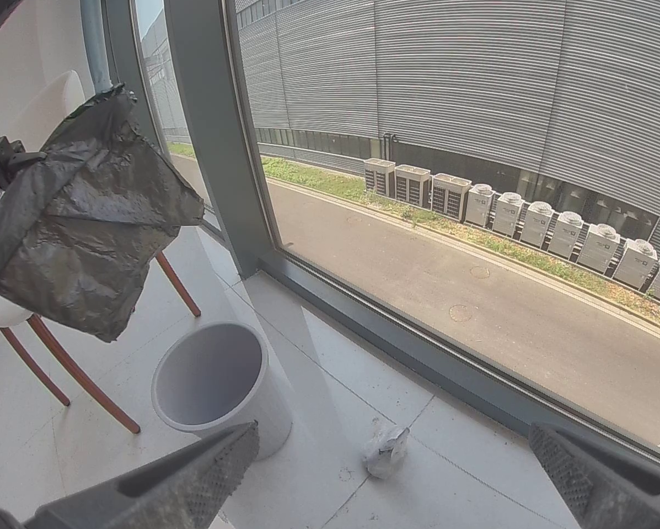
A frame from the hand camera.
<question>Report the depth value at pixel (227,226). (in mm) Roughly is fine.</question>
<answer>967</answer>
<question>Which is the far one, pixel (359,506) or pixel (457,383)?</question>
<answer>pixel (457,383)</answer>
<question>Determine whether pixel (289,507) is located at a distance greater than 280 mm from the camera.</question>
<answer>Yep</answer>
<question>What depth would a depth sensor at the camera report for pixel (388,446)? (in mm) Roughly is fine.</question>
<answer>493</answer>
